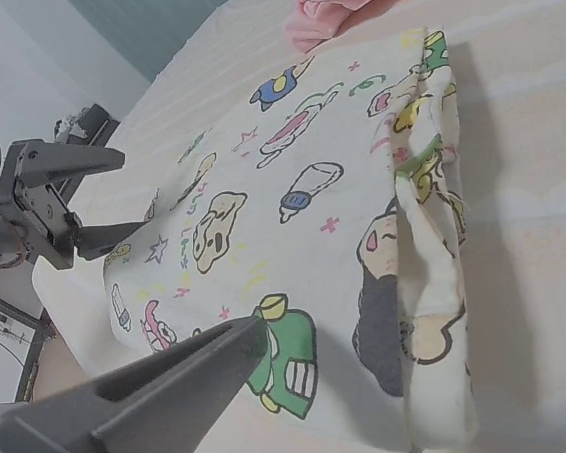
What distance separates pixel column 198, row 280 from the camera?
185mm
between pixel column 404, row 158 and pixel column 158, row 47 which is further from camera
pixel column 158, row 47
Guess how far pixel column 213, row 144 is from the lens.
261mm
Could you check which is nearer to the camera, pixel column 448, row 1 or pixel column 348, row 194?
pixel column 348, row 194
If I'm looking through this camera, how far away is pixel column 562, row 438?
72mm
